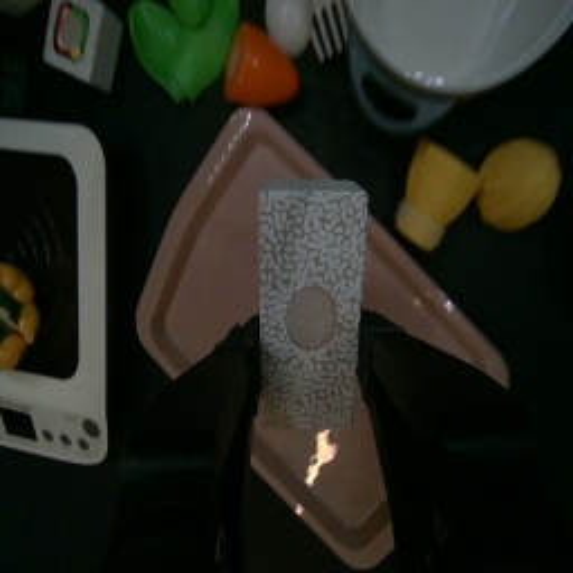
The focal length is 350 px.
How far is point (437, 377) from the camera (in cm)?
8.7
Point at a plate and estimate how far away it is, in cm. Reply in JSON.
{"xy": [236, 258], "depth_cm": 24.5}
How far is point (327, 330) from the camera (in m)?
0.125
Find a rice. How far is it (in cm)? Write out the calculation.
Location: (305, 303)
Endpoints: (260, 304), (359, 304)
Apparent size = 359 - 260 = 99 px
Actual size: about 3.4 cm
Distance from the camera = focal length * actual size / apparent size = 350 * 3.4 / 99 = 12.0 cm
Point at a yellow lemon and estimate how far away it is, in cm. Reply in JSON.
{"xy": [520, 182], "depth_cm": 19.0}
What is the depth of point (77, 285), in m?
0.238
